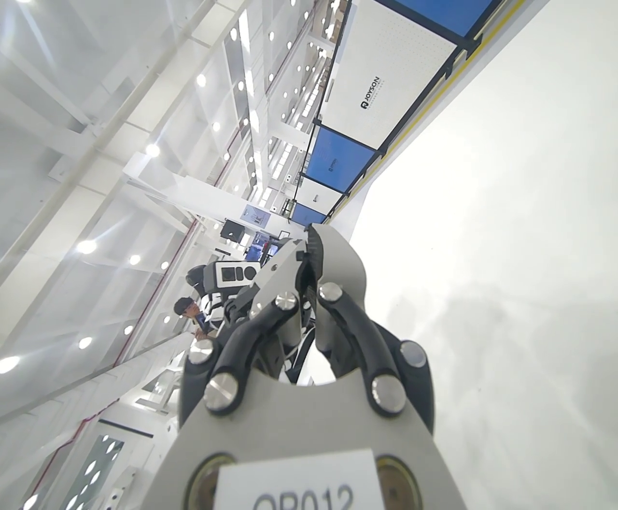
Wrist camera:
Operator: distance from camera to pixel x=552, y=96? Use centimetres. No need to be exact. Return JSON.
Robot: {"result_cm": 20}
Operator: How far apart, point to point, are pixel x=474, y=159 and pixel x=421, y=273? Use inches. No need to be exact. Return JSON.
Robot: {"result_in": 6}
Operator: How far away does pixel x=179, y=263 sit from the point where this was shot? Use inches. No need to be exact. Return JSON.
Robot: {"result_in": 271}
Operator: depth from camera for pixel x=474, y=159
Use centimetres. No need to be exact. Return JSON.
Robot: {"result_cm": 27}
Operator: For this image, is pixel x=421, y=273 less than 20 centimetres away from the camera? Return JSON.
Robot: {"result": false}
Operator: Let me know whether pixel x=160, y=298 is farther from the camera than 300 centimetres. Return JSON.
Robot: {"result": true}
